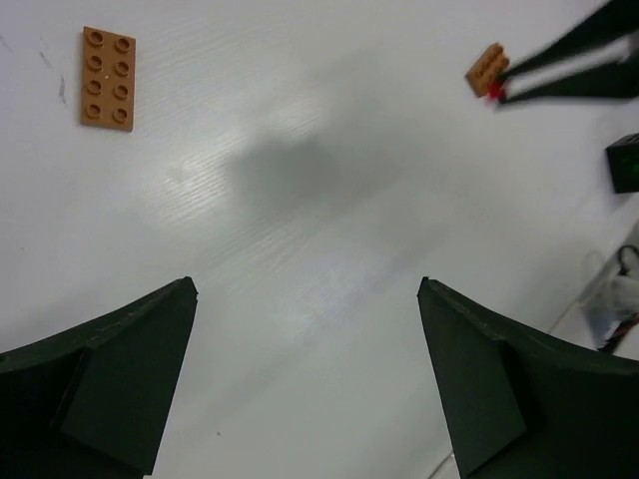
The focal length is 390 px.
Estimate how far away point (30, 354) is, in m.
0.079
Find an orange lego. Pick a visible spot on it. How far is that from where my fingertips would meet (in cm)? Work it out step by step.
Where the fingertips would meet: pixel (305, 288), depth ≈ 14.9 cm
Orange lego: pixel (107, 52), depth ≈ 26.2 cm
Ahead = object depth − fingertip depth = 26.2 − 14.9 = 11.3 cm
Right of the fingertips ≈ -13.9 cm
Down from the fingertips ≈ -14.6 cm
Distance = √(ahead² + right² + down²) = √(11.3² + (-13.9)² + (-14.6)²) = 23.1 cm
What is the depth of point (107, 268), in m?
0.272
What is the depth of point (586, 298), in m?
0.559
